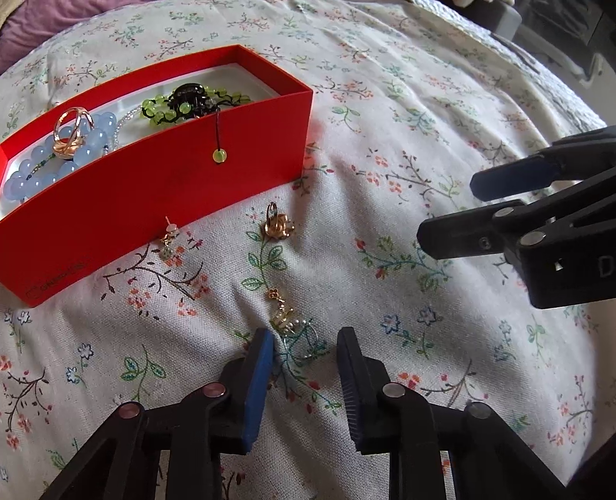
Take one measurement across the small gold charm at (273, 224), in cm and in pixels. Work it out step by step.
Physical size: about 1.5 cm
Opposite edges: (264, 233), (285, 214)
Size in the image = sqrt((285 - 264)^2 + (233 - 214)^2) = 28 px
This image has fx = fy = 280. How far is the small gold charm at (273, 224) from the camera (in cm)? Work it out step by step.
Distance from the camera = focal length * physical size / size in the image = 280 * 1.5 / 28 = 15.0 cm
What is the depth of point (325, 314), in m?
0.131
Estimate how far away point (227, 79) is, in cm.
14.6
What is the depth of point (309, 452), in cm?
9.7
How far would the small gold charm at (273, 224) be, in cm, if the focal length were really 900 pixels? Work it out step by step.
Distance from the camera = focal length * physical size / size in the image = 900 * 1.5 / 28 = 48.2 cm
